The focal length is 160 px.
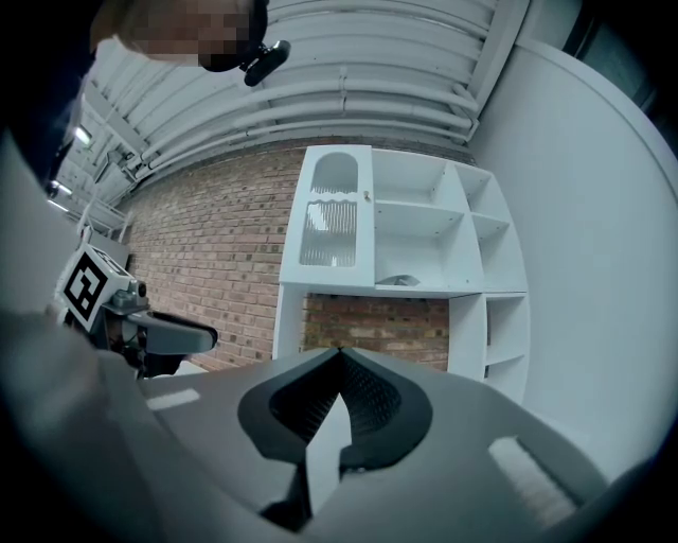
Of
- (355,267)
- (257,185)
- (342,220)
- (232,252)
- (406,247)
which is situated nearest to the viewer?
(355,267)

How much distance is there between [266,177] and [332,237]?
2.946ft

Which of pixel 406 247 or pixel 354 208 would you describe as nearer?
pixel 354 208

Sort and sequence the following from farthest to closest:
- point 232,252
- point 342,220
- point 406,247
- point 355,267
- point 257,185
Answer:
point 257,185 → point 232,252 → point 406,247 → point 342,220 → point 355,267

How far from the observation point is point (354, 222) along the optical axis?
53.1 cm

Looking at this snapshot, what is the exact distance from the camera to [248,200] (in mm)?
962

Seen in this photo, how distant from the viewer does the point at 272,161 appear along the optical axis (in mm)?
1050

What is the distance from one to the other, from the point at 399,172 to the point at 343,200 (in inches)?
16.75

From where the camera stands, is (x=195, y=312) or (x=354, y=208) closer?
(x=354, y=208)

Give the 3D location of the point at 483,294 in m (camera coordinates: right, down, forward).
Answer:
(0.500, 0.089, 0.451)

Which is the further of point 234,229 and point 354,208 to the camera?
point 234,229

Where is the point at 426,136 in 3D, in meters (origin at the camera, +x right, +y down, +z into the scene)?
(0.741, -1.164, 1.059)

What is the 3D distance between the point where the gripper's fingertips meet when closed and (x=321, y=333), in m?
0.687

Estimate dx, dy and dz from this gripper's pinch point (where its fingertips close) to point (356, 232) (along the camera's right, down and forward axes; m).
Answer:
(0.055, -0.172, 0.405)

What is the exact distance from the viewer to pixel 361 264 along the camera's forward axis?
1.581 feet

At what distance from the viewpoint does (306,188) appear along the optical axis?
1.862 ft

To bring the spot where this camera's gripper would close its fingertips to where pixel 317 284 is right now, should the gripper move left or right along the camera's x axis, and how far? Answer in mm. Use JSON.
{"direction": "left", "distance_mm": 69}

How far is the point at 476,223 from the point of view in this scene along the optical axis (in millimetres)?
561

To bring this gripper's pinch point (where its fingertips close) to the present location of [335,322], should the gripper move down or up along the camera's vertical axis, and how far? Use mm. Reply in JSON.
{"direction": "down", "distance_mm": 206}

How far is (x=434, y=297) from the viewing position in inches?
25.06

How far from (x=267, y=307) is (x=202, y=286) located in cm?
50.3

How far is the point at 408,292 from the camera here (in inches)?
19.86

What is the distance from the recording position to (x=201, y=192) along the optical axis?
3.400 feet

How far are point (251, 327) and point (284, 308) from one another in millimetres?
426

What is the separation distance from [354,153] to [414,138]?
3.099 ft

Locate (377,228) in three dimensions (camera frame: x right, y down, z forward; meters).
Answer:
(0.168, -0.190, 0.725)

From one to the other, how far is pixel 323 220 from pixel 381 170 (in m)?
0.464
